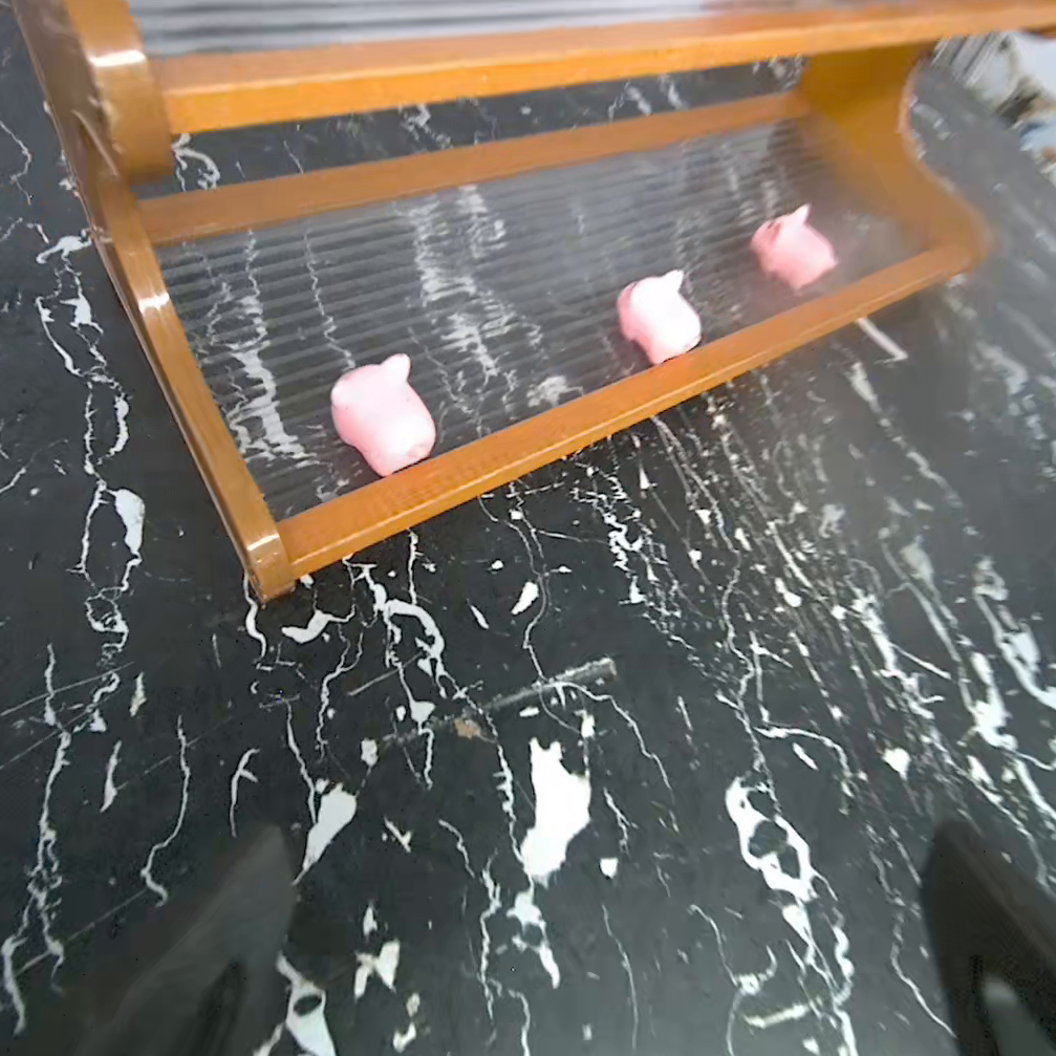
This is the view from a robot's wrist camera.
would the pink pig at [384, 422] be more than 20 millimeters across
Yes
Give me the range from the camera to the plain pink pig-like toy at [790, 248]. In millimetres, please. Reply in plain English.
409 millimeters or so.
I want to know how far the pink pig at [384, 422] is from the camera. In millimetres, please. Reply in plain English.
Estimated at 265 millimeters.
